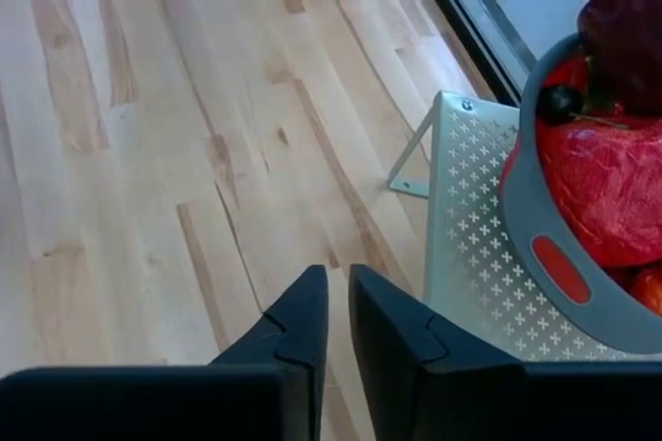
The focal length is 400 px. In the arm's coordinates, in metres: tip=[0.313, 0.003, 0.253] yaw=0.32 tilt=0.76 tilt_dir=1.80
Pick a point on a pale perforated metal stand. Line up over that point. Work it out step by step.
Pale perforated metal stand: pixel (483, 293)
Spot straight below the gripper: (295, 353)
Gap right in the image ≈ 0.113 m
Gap up in the image ≈ 0.029 m
Image right, in the arm's axes = (cos(yaw), sin(yaw)) = (cos(0.32), sin(0.32)) = (0.949, 0.315)
Image up, in the arm's axes = (-sin(yaw), cos(yaw)) = (-0.315, 0.949)
Move = gap right * image right + gap up * image up = 0.113 * (0.949, 0.315) + 0.029 * (-0.315, 0.949) = (0.098, 0.063) m
New position = tip + move = (0.313, 0.003) + (0.098, 0.063) = (0.411, 0.066) m
Distance to move = sqrt(0.098^2 + 0.063^2) = 0.117 m
Lined up before moving (within 0.02 m)? 0.117 >= 0.02, so no
